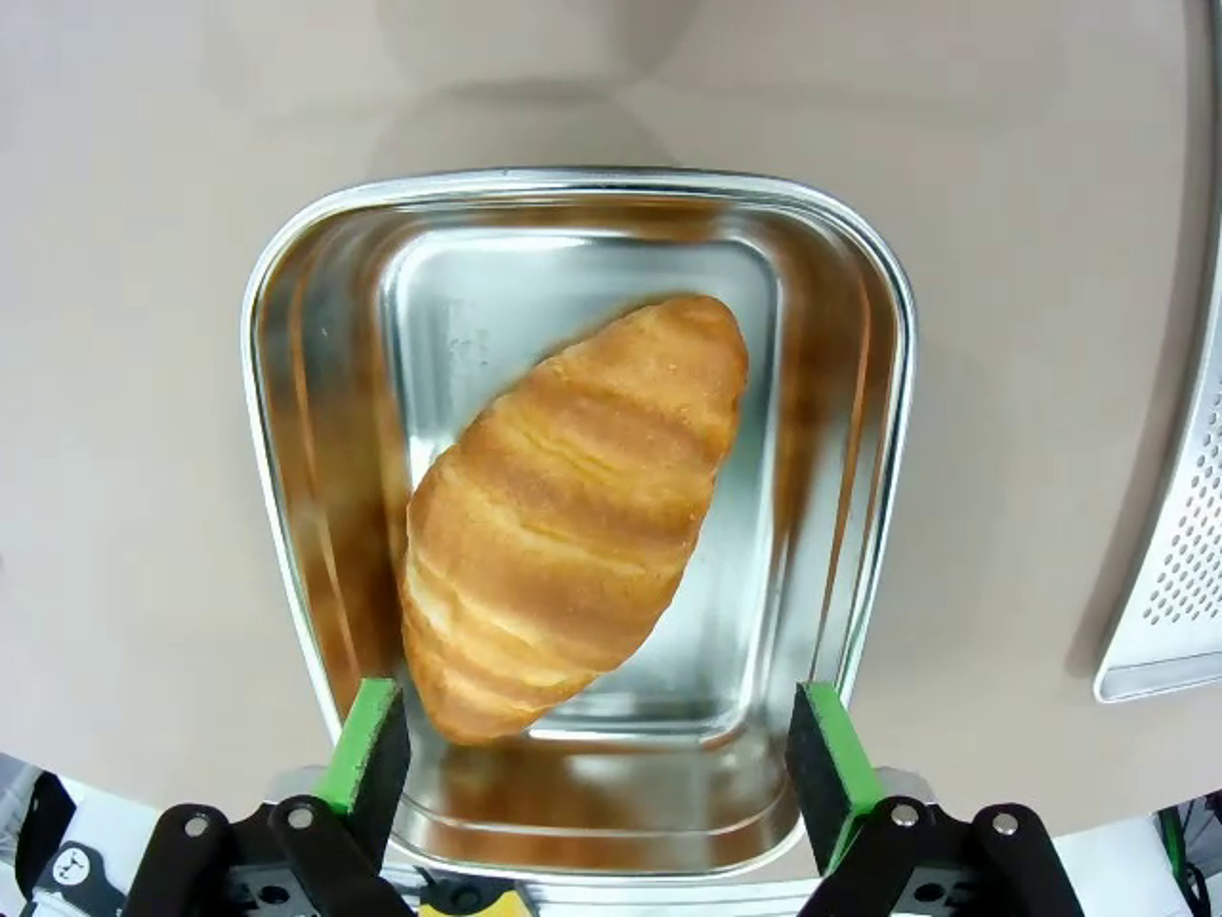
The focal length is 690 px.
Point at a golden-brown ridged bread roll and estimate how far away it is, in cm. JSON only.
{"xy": [573, 514], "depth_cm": 13.8}
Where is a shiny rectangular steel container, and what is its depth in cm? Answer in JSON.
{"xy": [841, 381], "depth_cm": 13.8}
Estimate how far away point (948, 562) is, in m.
0.196
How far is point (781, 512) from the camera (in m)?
0.176
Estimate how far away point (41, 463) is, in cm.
18.2
